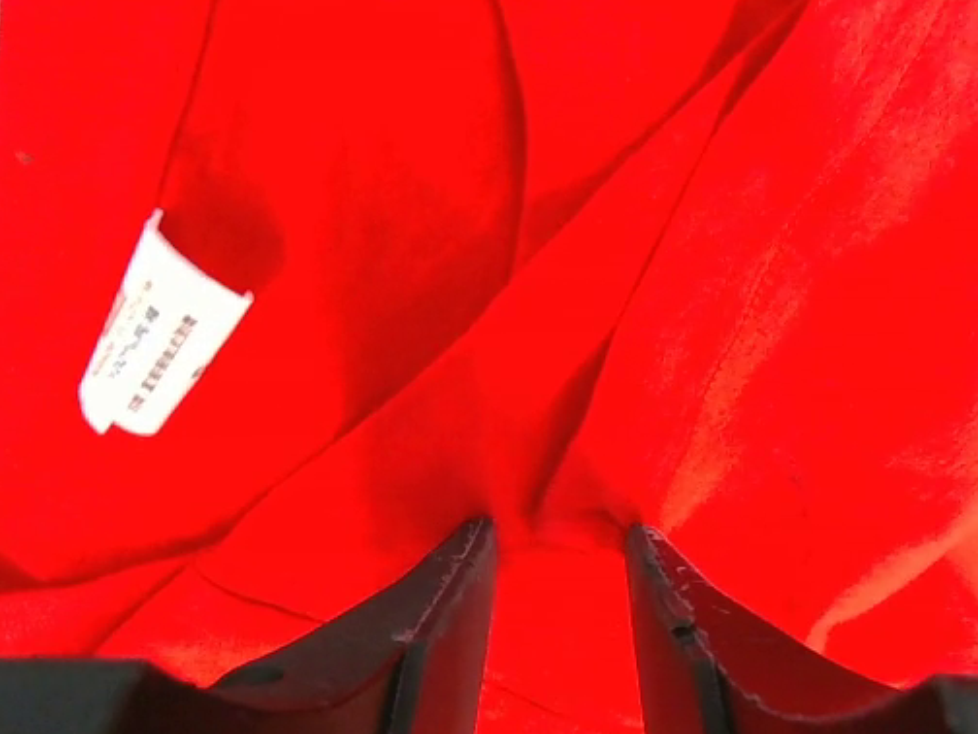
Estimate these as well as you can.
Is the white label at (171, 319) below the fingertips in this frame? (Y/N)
N.

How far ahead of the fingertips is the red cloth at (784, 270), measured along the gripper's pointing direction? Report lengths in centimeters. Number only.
3.5

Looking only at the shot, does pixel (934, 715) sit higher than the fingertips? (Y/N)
N.

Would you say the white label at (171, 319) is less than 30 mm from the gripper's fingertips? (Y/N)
N.

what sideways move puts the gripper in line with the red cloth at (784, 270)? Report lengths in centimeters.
4.3 to the right

